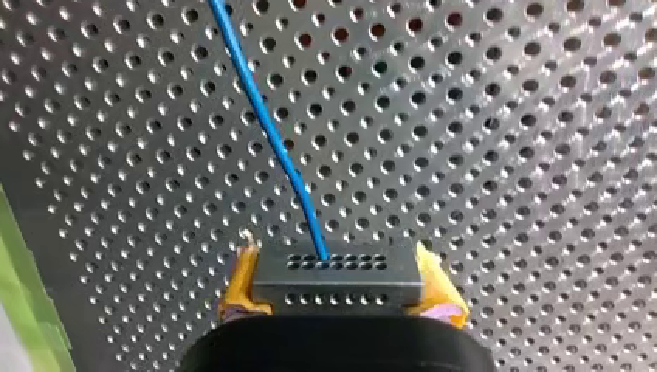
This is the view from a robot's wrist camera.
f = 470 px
Input: Can you tell how far the grey connector at column 338, row 284 is from the camera, in cm? A rough figure will do. Just the number.
Output: 11
Input: What is the true 3D distance from the grey connector at column 338, row 284 to point column 519, row 172, in cm? A rough figure will do. Just the number.
Output: 21
Input: From where this photo was taken, how far away is point column 612, row 158, in cm? A rough figure will do. Just the number.
Output: 28
Input: closer one? point column 333, row 258 / point column 17, row 307
Output: point column 333, row 258
Input: Say the depth of point column 519, row 172. I need it in cm. A rough figure will do. Just the number.
Output: 28
Input: How far into the scene is point column 89, row 81, counting from the camera, in cm? A rough figure will do. Just the number.
Output: 28
Input: Depth to point column 287, row 93, please. I need it in cm. A rough figure will do. Just the number.
Output: 27
